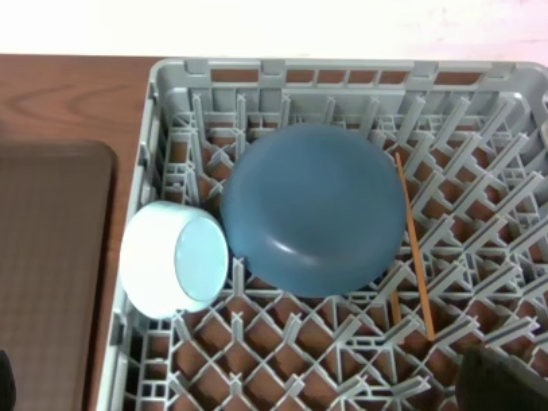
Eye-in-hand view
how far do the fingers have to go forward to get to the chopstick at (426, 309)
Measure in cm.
31.3 cm.

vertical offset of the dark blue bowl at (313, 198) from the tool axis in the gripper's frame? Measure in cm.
Down by 8.5 cm.

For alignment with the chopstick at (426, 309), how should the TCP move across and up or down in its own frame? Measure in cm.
Right by 20.0 cm and down by 20.1 cm.

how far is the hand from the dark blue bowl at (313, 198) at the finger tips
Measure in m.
0.352 m.

